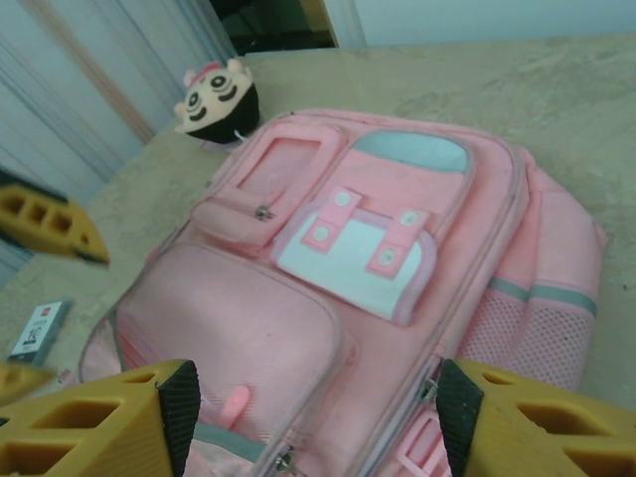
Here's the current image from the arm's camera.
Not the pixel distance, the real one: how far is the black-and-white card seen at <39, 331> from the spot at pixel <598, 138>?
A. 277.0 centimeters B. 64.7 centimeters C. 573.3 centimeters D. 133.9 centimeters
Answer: B. 64.7 centimeters
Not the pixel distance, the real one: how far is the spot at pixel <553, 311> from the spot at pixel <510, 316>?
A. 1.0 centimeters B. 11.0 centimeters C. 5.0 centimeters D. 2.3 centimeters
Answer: D. 2.3 centimeters
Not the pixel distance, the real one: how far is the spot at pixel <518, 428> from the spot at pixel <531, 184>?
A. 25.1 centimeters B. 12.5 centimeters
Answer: A. 25.1 centimeters
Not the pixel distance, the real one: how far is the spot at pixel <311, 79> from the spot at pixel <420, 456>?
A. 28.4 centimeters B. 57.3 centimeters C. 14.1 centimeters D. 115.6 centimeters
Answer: B. 57.3 centimeters
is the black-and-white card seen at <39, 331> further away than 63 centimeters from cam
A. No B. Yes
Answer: A. No
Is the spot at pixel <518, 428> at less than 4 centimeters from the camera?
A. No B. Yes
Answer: A. No
